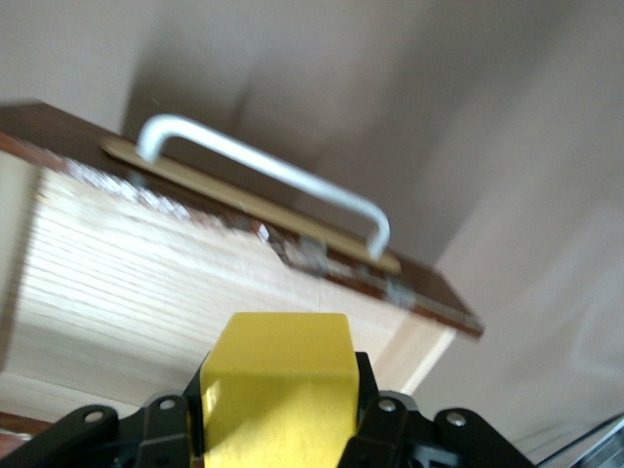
Not the pixel distance, the real one: how far is pixel <379, 28> from pixel <460, 191>?
Answer: 178 millimetres.
If you measured straight from pixel <553, 365> to pixel <487, 121> with a ruler, what would you get?
Answer: 367 millimetres.
Identify the one closer to the camera: pixel <487, 121> or pixel <553, 365>.
Answer: Pixel <487, 121>.
How far does pixel <372, 258> sit from pixel <272, 378>?
Answer: 175 millimetres.
Given pixel <108, 153> and pixel <379, 28>, return the one farther from the camera.
Answer: Pixel <379, 28>.
Looking at this photo, what's the depth of pixel <272, 378>?
Answer: 117 millimetres.
